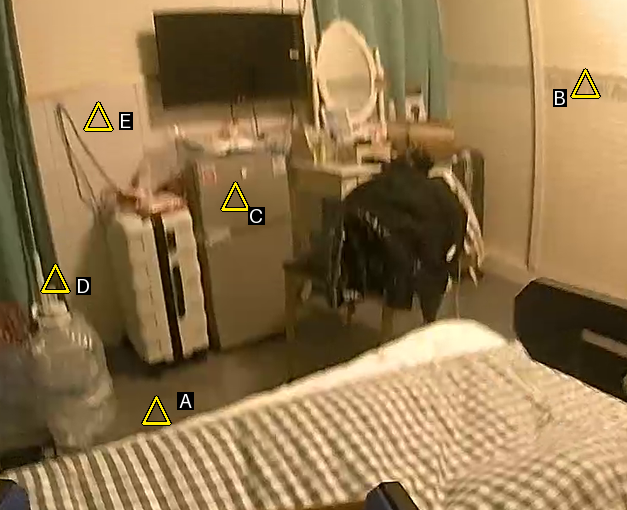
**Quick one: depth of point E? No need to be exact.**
I'd say 6 ft.

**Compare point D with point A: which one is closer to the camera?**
The closer one is point A.

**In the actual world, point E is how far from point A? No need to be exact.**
4 ft or so.

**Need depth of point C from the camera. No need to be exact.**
6 ft.

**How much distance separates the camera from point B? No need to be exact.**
Roughly 7 ft.

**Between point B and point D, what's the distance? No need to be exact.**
My estimate is 8 ft.

